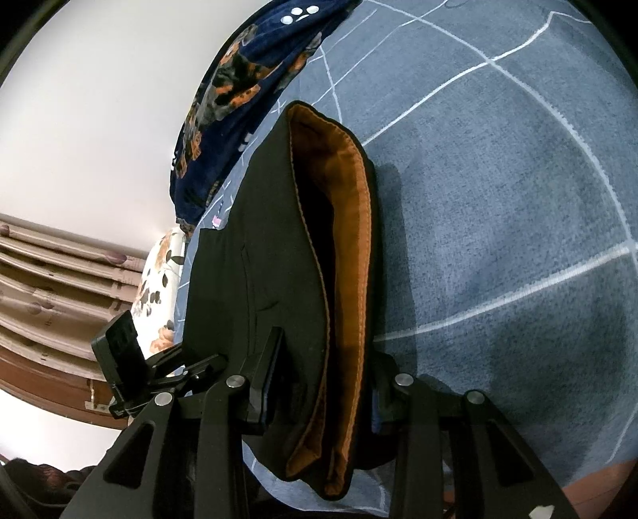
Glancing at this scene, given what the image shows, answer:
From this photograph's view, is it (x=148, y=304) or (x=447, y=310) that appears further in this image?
(x=148, y=304)

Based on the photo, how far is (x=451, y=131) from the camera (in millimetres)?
95

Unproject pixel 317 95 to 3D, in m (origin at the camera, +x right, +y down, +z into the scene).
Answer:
(0.000, -0.204, 0.232)

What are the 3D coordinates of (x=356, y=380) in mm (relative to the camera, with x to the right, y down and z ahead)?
(15, 42, 88)

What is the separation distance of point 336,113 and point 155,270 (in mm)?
986

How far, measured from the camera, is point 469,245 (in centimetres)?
8.4

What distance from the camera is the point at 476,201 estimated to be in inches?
3.29

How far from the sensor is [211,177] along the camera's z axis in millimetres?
507

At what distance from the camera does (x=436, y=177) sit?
0.333ft

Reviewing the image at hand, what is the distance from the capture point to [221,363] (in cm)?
23.6

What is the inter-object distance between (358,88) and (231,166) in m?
0.40

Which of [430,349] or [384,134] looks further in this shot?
[384,134]

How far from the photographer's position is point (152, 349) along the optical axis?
0.74 m

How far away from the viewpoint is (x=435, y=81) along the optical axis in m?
0.10

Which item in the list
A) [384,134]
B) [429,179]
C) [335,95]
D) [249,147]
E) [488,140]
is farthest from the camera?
[249,147]

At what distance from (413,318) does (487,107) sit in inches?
4.32

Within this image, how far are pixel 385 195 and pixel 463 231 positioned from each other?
0.05 meters

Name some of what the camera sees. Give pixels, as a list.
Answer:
- pants (255, 256)
